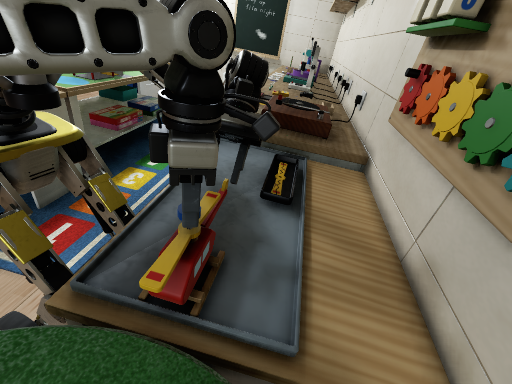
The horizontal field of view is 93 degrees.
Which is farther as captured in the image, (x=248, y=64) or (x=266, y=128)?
(x=248, y=64)

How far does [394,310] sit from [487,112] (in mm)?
345

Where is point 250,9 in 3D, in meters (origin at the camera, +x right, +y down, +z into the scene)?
(-0.074, -2.441, 3.273)

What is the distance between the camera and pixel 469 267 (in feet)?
1.19

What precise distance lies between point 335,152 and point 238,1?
11.133ft

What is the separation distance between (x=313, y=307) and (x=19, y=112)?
0.75 meters

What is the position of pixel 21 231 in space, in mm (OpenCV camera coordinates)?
(-560, 94, 585)

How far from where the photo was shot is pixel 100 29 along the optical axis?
0.18 meters

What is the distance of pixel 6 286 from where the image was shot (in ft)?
3.46

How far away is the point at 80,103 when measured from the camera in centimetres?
244.7

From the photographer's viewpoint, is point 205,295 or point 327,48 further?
point 327,48

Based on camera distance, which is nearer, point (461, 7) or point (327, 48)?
point (461, 7)

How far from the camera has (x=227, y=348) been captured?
13.06 inches

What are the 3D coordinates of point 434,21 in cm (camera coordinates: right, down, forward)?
(38.3, -36.6, 52.5)

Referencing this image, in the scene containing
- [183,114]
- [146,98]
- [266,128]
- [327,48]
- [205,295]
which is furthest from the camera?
[327,48]

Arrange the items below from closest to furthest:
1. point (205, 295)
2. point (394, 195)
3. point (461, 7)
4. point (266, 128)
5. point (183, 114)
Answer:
1. point (183, 114)
2. point (266, 128)
3. point (205, 295)
4. point (461, 7)
5. point (394, 195)

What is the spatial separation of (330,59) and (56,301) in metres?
3.88

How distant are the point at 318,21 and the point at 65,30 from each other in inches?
150.90

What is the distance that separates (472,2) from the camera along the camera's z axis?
42.7cm

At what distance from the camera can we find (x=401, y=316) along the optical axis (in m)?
0.42

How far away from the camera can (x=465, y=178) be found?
0.39 metres

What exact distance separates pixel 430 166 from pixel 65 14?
2.017 feet

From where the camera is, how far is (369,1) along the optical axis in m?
1.67
